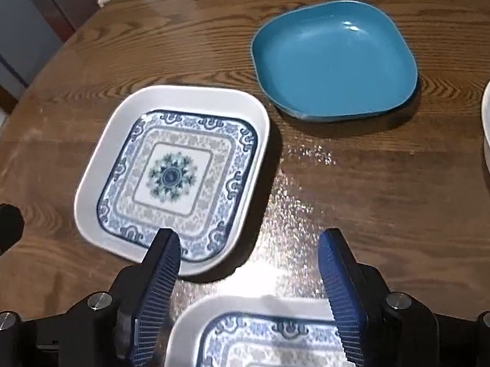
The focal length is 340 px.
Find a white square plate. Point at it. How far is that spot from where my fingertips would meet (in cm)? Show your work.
Where the fingertips would meet: at (253, 241), depth ≈ 12.9 cm
White square plate: at (178, 153), depth ≈ 26.8 cm
Forward = object depth − fingertip depth = 26.8 − 12.9 = 13.9 cm
Right of the fingertips ≈ -5.9 cm
Down from the fingertips ≈ -3.3 cm
Distance = √(forward² + right² + down²) = √(13.9² + (-5.9)² + (-3.3)²) = 15.5 cm
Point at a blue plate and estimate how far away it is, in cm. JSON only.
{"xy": [328, 61], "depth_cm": 28.3}
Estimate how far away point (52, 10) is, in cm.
90.3
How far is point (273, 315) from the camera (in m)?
0.190
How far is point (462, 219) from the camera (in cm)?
19.4
